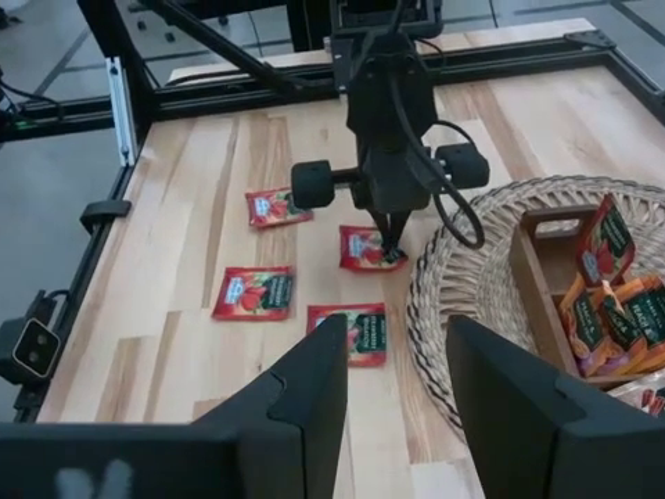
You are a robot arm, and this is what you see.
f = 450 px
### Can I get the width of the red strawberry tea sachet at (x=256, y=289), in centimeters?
7.5 centimeters

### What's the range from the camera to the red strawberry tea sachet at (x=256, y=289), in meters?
0.461 meters

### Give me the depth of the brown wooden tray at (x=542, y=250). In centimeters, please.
43.1 centimeters

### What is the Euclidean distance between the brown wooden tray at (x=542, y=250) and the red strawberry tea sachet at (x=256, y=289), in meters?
0.285 meters

